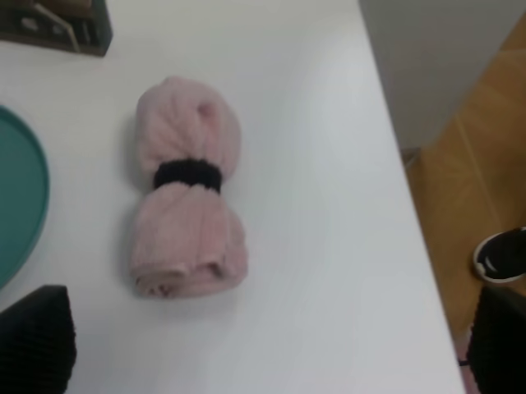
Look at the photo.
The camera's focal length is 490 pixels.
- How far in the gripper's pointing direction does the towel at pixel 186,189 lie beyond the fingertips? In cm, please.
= 25.7
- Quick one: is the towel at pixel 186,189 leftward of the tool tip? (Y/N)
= Y
